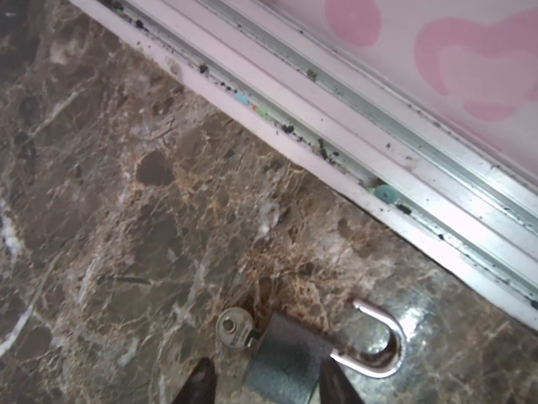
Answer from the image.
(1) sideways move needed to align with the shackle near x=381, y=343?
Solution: right: 2.1 inches
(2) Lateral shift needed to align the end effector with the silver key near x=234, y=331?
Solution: left: 0.5 inches
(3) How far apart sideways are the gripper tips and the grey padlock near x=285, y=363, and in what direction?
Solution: right: 0.4 inches
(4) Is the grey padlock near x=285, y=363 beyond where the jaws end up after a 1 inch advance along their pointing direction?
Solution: no
